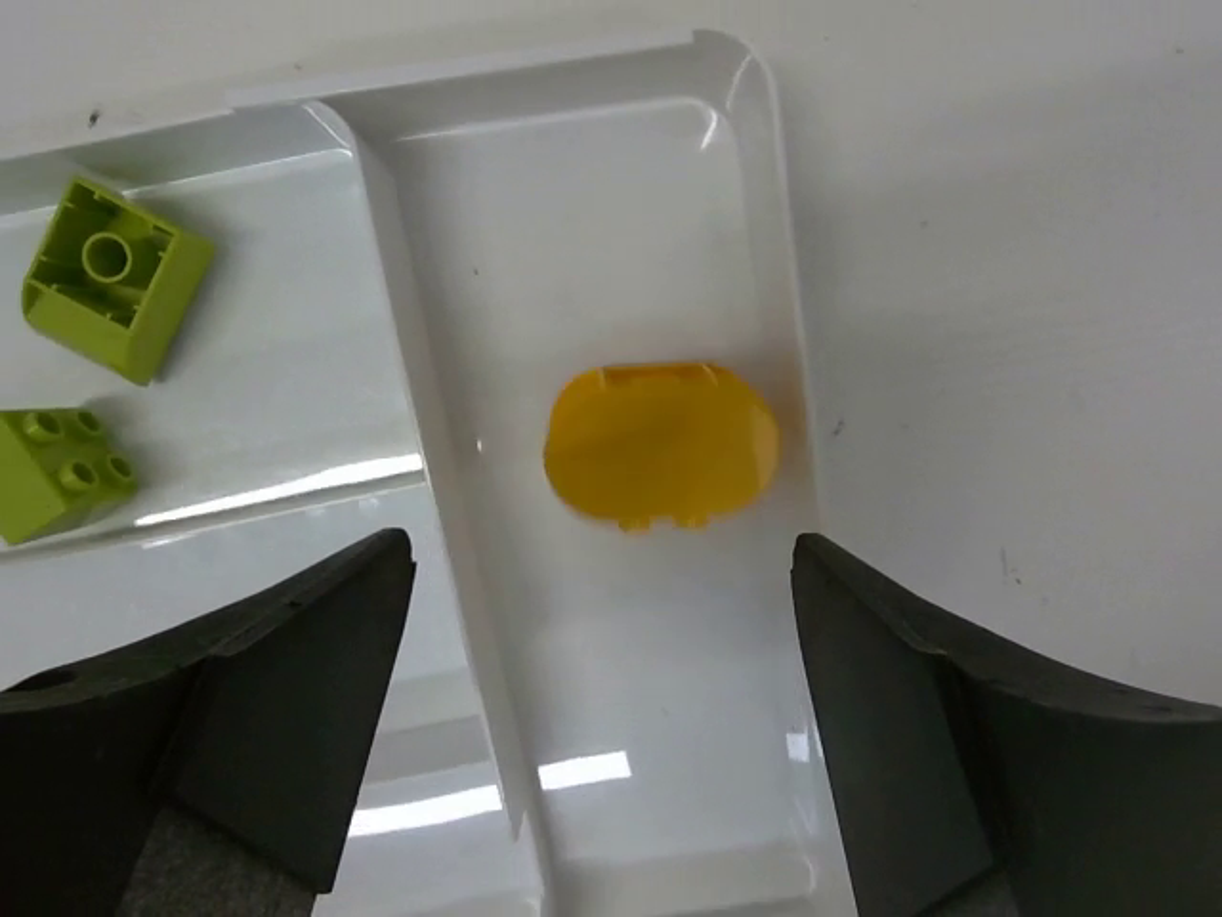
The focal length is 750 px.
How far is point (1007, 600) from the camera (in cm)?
24.4
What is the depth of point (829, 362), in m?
0.234
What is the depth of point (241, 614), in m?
0.099
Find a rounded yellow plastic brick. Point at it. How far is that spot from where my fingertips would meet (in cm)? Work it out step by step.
Where the fingertips would meet: pixel (598, 549), depth ≈ 14.9 cm
Rounded yellow plastic brick: pixel (663, 446), depth ≈ 20.2 cm
Ahead = object depth - fingertip depth = 20.2 - 14.9 = 5.3 cm
Right of the fingertips ≈ 1.5 cm
Down from the fingertips ≈ -2.1 cm
Distance = √(ahead² + right² + down²) = √(5.3² + 1.5² + (-2.1)²) = 5.9 cm
